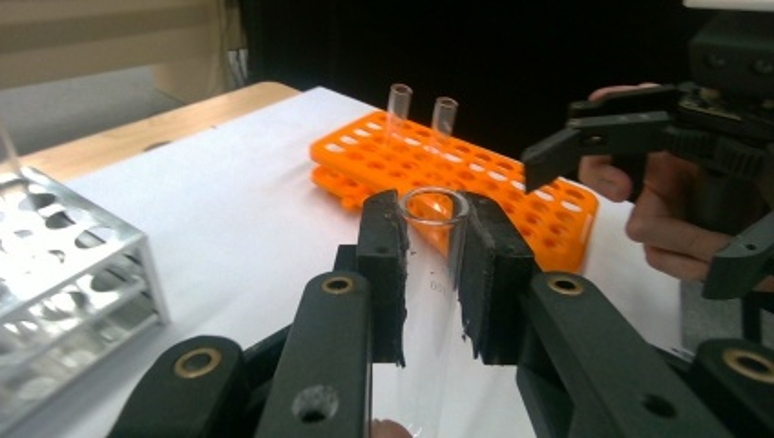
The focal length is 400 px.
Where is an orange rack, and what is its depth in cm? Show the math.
Location: (371, 161)
Opposite edges: (313, 144), (591, 230)
Span in the image = √((591 − 313)² + (230 − 144)²) = 291 px
Physical span ≈ 24.6 cm
Distance from the camera = focal length × physical span ÷ span in the image = 400 × 24.6 ÷ 291 = 33.8 cm
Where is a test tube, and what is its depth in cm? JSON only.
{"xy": [398, 104], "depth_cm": 31.4}
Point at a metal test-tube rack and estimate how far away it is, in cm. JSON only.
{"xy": [81, 302], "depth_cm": 20.2}
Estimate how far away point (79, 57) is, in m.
1.304
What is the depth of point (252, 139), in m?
0.447
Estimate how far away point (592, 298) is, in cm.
6.9
